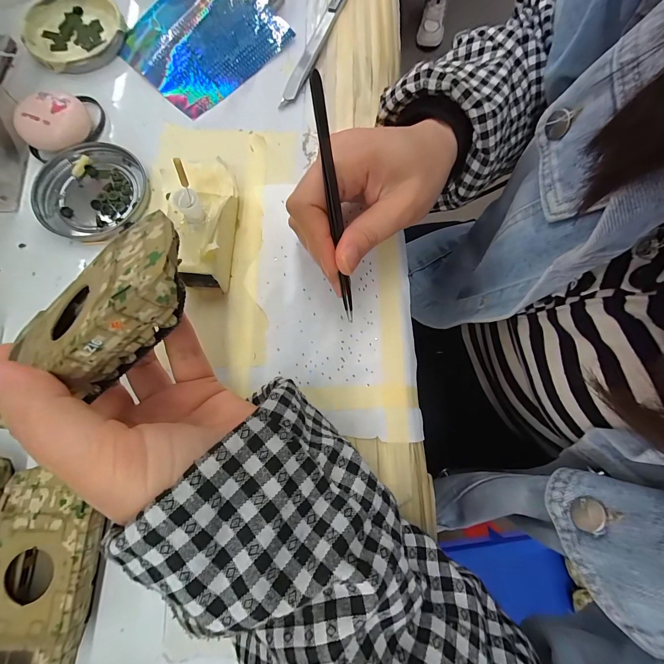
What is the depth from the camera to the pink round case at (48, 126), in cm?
23.2
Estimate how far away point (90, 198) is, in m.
0.226
